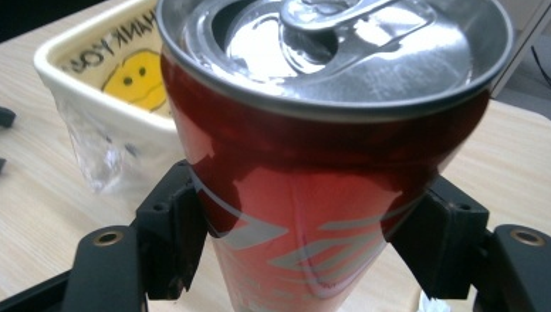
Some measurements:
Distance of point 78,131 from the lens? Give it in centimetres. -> 21.8 cm
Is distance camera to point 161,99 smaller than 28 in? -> yes
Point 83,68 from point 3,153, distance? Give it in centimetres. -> 19.7 cm
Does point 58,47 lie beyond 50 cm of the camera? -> no
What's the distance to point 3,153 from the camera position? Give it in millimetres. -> 340 mm
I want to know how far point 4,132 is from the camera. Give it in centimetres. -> 36.1 cm
